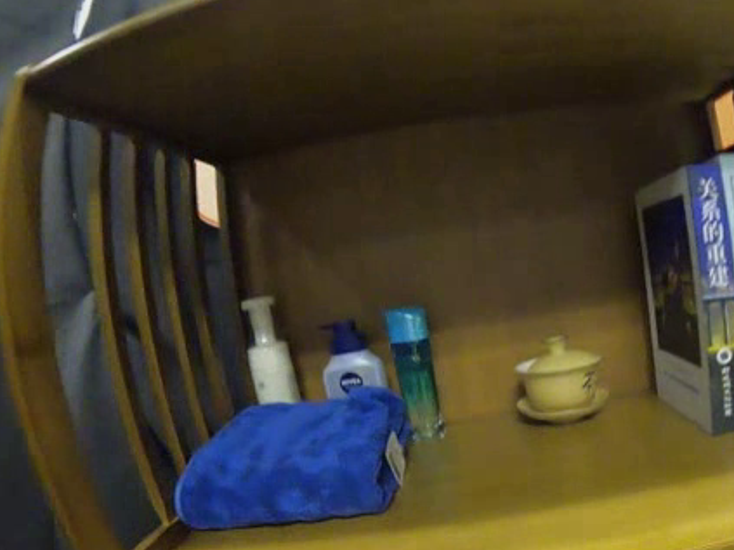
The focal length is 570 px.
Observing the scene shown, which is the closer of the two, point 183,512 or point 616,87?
point 183,512

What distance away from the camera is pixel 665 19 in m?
0.396

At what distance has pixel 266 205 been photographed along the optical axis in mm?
731

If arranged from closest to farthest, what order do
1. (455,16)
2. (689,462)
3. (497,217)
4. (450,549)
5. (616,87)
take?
1. (450,549)
2. (689,462)
3. (455,16)
4. (616,87)
5. (497,217)

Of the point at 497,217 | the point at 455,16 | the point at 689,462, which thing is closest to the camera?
the point at 689,462

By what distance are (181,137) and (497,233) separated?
39.4 centimetres

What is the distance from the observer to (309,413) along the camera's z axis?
50.7 cm

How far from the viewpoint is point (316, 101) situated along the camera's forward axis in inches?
22.78

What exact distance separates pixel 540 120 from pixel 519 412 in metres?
0.409

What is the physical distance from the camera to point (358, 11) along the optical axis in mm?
393

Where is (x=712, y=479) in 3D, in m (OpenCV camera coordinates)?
(0.228, 0.154, 0.305)

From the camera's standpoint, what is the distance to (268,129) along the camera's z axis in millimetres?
638

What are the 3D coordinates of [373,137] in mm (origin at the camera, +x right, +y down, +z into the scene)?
(-2, -199, 710)

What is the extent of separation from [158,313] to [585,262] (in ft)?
1.563

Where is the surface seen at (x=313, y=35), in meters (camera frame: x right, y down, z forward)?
(-0.061, -0.222, 0.425)

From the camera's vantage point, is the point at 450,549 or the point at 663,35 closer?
the point at 450,549

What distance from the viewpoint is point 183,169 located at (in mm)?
606

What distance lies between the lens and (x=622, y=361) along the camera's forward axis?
2.058 ft

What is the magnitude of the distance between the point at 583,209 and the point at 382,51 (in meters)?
0.339

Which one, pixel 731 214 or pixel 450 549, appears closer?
pixel 450 549

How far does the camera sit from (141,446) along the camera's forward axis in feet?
1.340

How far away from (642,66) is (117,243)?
538 mm

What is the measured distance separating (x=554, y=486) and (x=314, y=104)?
483 millimetres
